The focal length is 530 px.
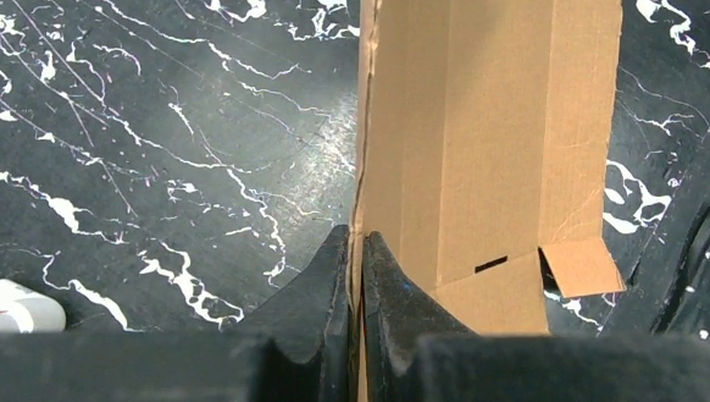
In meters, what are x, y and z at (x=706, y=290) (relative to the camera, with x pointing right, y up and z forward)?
(0.237, -0.060, 0.351)

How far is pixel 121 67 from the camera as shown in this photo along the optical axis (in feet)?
1.200

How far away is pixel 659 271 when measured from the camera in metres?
0.353

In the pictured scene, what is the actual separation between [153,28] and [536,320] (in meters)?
0.324

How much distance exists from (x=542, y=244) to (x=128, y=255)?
268 mm

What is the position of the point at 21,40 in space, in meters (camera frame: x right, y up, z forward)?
(-0.235, 0.113, 0.368)

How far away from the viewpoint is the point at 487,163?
28.1 cm

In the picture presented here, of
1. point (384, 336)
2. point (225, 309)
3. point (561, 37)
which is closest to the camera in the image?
point (384, 336)

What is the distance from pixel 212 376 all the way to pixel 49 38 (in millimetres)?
414

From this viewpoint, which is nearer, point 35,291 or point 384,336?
point 384,336

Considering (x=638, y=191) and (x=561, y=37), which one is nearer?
(x=561, y=37)

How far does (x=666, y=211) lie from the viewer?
0.354 metres

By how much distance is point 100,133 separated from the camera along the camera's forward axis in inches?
14.24

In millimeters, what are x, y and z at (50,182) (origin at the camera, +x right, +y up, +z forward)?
(-206, 13, 359)

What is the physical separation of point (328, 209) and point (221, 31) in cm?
14.7

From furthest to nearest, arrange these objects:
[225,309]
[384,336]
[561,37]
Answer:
[225,309] > [561,37] > [384,336]

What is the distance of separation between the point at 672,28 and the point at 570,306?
8.29 inches

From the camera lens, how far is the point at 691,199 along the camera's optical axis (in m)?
0.356

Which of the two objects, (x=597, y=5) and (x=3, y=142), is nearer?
(x=597, y=5)

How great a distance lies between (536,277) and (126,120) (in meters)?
0.291

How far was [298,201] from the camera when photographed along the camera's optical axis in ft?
1.169

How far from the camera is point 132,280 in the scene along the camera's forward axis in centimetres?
35.3

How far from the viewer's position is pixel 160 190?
35.8cm
